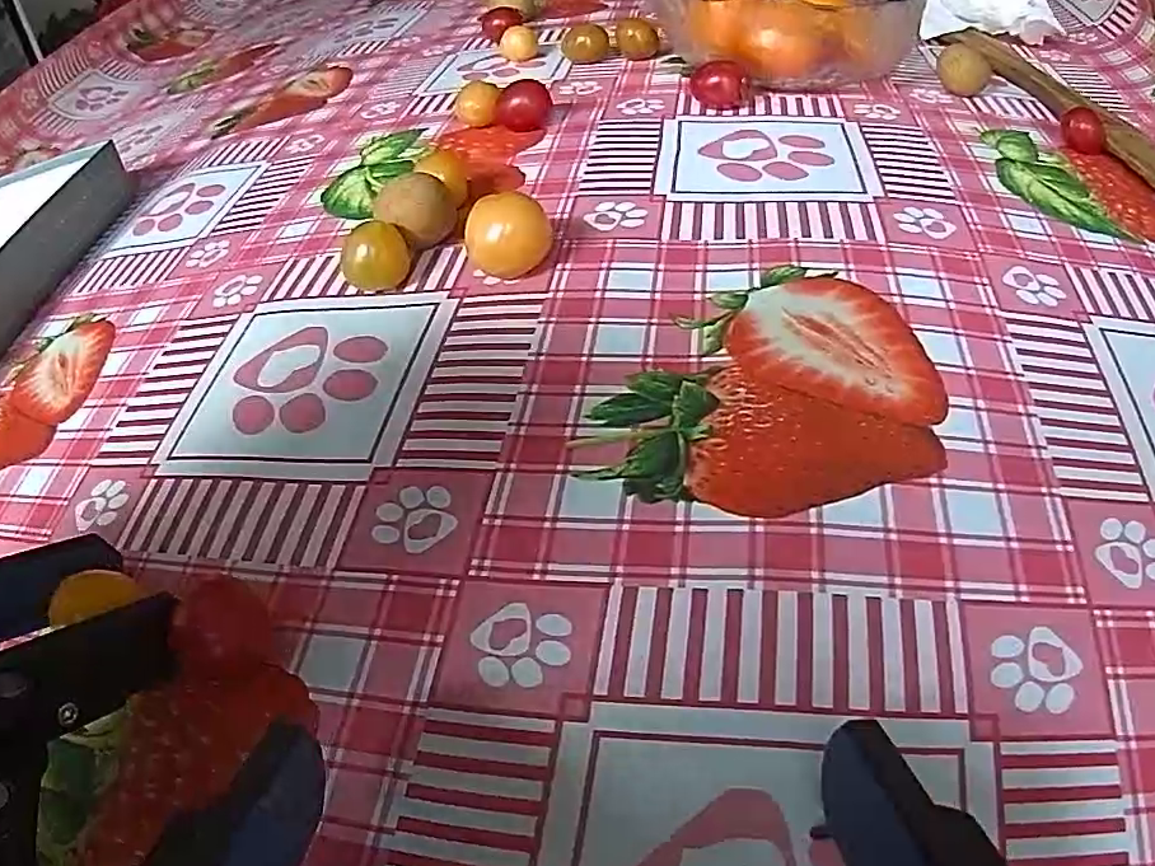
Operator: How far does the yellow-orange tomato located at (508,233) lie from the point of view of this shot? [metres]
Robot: 0.202 m
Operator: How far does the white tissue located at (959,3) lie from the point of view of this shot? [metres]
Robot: 0.310 m
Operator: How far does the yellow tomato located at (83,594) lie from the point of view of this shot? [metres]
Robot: 0.142 m
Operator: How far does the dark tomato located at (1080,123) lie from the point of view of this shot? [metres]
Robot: 0.228 m
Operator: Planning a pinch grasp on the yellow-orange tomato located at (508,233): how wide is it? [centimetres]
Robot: 2.4 cm
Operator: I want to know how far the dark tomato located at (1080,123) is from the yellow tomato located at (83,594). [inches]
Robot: 14.2 in
